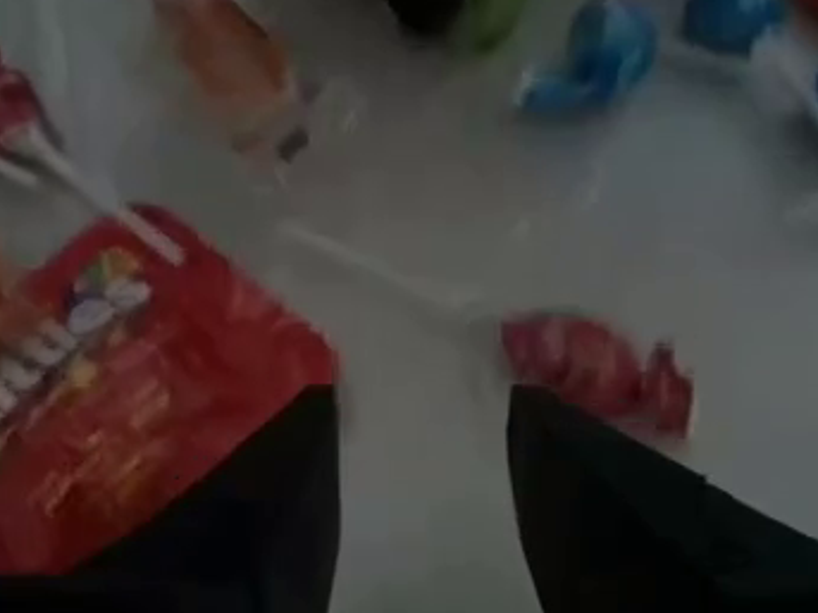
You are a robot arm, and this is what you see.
- Identify the direction, left or right, in which the red candy packet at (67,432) must move to be horizontally centred in the picture.
- Right
- Is the gripper to the left or right of the blue-wrapped candy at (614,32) in the image?
- Left
- Picture-wise, does getting the blue-wrapped candy to the red candy packet require moving it down or up?
- Down
